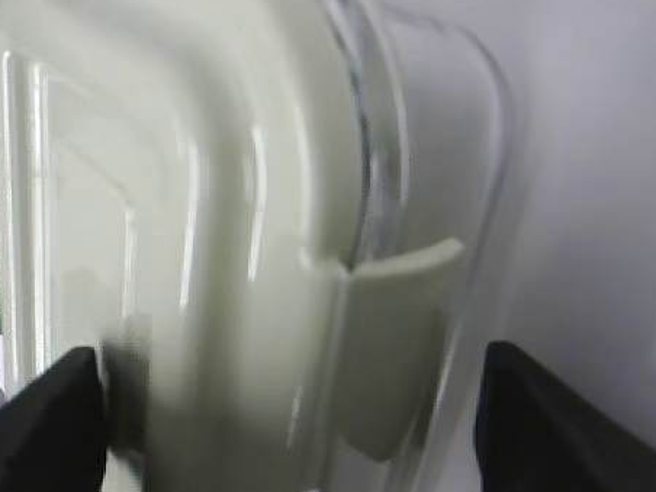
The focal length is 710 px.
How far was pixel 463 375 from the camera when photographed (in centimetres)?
14.4

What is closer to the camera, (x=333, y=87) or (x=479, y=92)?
(x=333, y=87)

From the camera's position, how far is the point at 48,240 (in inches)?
5.19

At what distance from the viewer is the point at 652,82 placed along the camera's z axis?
0.348 feet

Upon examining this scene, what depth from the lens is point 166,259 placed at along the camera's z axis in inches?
3.71

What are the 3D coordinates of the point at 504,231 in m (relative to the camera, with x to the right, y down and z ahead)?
(0.032, -0.003, 0.130)

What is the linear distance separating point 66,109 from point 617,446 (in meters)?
0.09

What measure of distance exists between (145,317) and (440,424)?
0.07m

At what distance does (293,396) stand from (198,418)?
17 millimetres

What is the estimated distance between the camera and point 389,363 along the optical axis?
0.09 meters

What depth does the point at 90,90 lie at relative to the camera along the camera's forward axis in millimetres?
105

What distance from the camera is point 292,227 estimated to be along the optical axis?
0.264 feet

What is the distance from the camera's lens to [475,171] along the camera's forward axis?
130 mm

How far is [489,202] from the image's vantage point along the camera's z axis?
0.13 meters

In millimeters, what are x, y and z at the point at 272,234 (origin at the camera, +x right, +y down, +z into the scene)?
(-7, -1, 83)

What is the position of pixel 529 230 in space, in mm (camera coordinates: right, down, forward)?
(35, -3, 126)

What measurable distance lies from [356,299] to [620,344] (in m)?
0.06

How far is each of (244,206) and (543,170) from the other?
2.37 inches

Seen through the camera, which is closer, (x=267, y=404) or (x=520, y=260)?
(x=267, y=404)
